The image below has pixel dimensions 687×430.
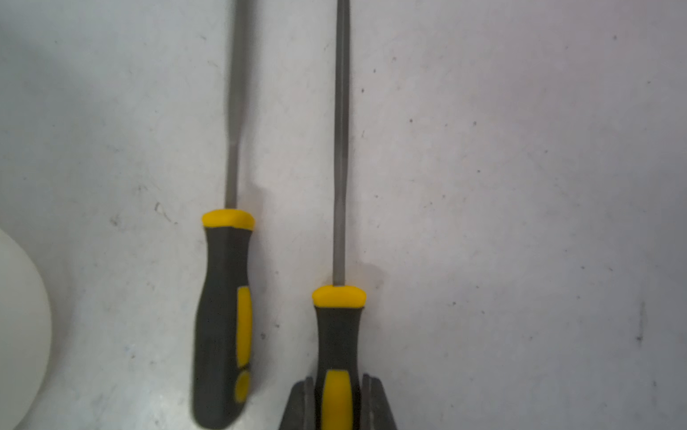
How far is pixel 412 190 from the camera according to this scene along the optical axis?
106 millimetres

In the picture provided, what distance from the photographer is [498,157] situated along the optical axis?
0.350 feet

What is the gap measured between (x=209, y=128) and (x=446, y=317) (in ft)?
0.344

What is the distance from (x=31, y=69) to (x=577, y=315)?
0.711ft

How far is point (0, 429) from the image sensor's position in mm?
89

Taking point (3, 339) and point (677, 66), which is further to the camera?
point (677, 66)

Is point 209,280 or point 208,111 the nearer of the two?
point 209,280

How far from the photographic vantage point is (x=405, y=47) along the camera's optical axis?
11.3 cm

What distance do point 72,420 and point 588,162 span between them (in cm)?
19.7

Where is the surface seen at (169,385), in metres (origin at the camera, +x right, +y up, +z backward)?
(-0.059, -0.054, -0.099)

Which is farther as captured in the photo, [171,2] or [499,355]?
[171,2]

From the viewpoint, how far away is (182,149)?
0.110m

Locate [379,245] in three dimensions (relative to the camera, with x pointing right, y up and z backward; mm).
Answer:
(12, -10, -103)

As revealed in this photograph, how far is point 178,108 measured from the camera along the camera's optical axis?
11.2cm

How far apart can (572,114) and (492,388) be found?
0.093 metres

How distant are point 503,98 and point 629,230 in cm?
5.9

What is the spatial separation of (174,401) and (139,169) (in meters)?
0.077

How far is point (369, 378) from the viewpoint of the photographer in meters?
0.091

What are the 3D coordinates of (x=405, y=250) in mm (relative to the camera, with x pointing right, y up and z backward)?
(21, -12, -103)

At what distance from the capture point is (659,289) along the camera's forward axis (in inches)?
3.91

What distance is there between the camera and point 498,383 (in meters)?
0.097
